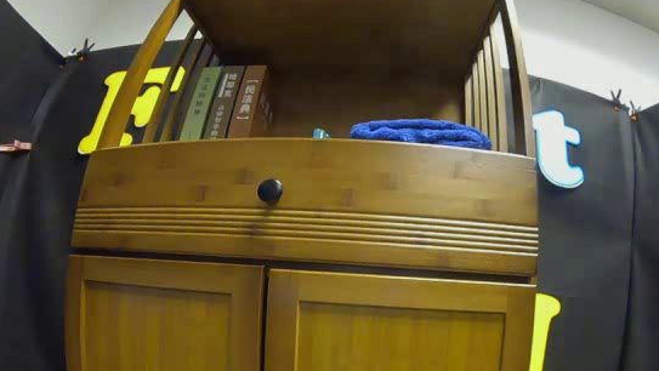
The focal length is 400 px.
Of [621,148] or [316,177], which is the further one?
[621,148]

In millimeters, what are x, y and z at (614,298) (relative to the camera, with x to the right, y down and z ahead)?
(838, 335, 876)

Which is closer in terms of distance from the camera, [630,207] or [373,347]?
[373,347]

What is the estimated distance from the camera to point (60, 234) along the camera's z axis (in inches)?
32.95

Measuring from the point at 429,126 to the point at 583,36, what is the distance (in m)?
1.338

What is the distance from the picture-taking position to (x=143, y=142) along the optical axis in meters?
0.591

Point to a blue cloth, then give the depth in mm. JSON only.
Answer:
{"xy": [420, 132], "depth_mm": 509}

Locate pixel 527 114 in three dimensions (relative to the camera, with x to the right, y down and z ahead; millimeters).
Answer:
(238, -113, 438)

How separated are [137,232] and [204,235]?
0.285 feet

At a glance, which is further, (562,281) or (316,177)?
(562,281)

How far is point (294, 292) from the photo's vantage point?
363mm

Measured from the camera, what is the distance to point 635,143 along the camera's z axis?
106.7 cm

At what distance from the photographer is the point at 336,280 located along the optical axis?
36.2 cm

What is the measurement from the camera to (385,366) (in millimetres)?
332

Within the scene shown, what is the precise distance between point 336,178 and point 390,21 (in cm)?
49.3

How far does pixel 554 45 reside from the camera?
4.091ft

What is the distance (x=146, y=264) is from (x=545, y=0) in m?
1.815

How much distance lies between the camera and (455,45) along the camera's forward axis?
0.760 m
